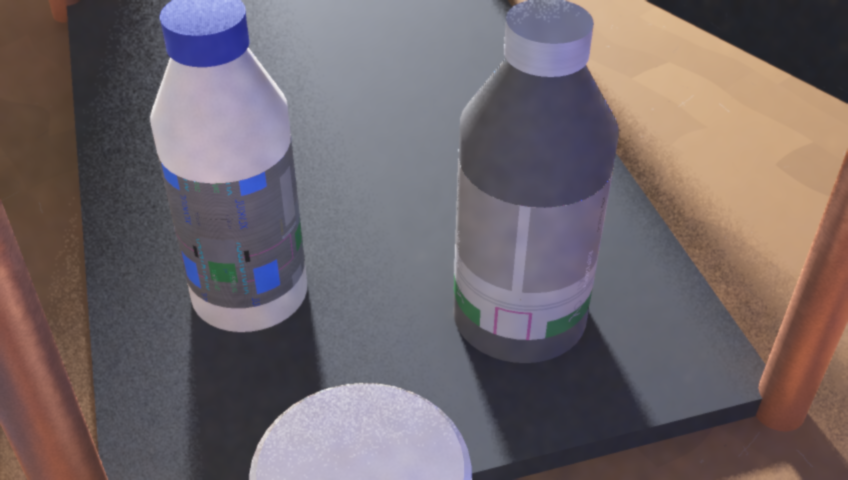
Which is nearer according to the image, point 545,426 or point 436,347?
point 545,426

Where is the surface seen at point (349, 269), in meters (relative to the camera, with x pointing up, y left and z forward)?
(-0.014, 0.035, 0.458)

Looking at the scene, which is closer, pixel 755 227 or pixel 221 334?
pixel 221 334

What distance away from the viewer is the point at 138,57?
58.7 cm

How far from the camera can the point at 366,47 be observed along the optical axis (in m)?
0.596

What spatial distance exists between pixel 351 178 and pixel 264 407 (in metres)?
0.148

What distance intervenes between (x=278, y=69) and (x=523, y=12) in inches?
10.45

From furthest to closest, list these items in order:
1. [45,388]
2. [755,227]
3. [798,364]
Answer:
[755,227] → [798,364] → [45,388]

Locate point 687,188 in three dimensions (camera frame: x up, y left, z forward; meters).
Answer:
(0.027, -0.139, 0.520)

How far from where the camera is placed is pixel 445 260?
1.519ft

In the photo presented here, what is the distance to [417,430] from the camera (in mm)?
268

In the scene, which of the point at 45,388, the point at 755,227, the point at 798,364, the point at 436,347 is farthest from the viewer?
the point at 755,227

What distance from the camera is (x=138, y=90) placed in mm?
563

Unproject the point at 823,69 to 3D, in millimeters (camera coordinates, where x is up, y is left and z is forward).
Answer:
(141, -331, 819)

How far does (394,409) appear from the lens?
27.3cm

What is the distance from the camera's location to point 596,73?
1.962ft

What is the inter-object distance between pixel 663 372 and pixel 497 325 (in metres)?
0.074

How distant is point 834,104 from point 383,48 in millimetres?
267

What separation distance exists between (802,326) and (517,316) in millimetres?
108

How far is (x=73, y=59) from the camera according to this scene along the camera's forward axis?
1.921 ft

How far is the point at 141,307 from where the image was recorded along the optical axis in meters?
0.441

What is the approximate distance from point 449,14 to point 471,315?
27.3cm

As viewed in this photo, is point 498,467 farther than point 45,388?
Yes
